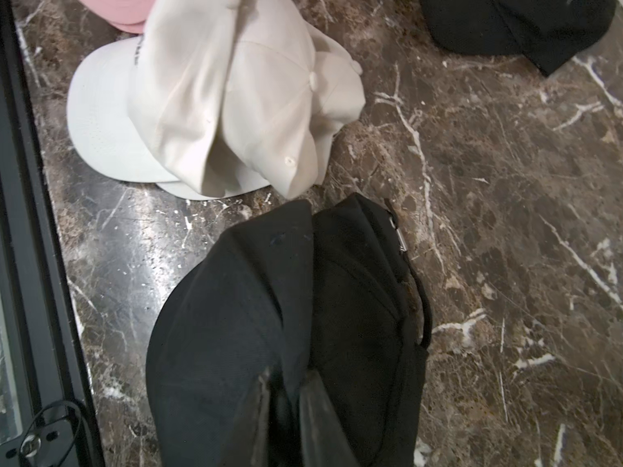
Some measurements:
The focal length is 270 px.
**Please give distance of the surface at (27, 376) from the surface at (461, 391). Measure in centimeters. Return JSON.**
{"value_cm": 40.8}

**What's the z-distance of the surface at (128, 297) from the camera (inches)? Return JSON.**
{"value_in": 10.0}

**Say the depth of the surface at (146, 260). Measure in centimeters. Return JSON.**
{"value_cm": 26.2}

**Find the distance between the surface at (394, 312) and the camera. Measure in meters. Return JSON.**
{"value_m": 0.248}

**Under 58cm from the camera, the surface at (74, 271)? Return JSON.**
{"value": true}

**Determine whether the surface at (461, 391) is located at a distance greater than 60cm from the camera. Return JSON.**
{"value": false}

